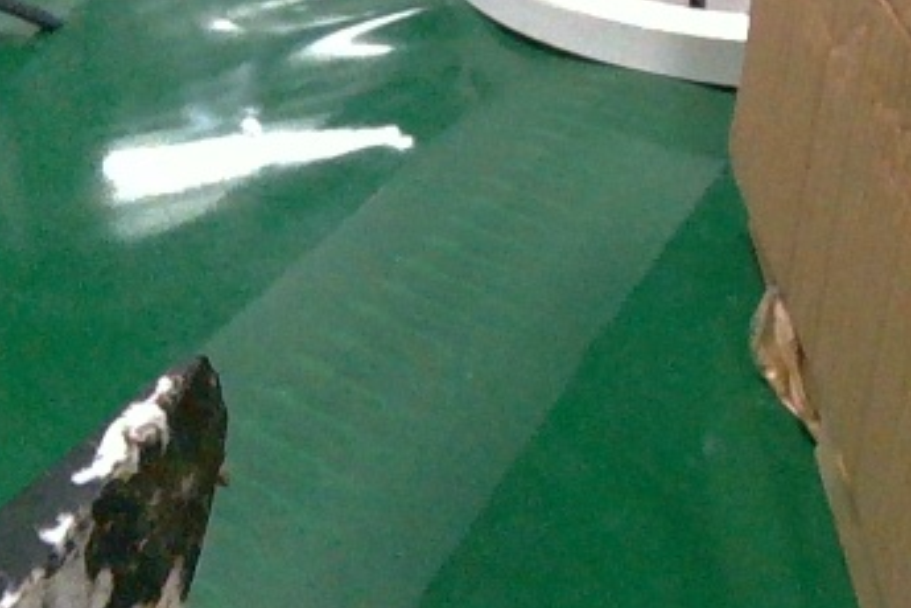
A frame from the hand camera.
- the green conveyor belt seen at (376, 286) side relative to gripper (left/right): left
- remaining gripper advance to the green conveyor belt seen at (376, 286): 316 mm
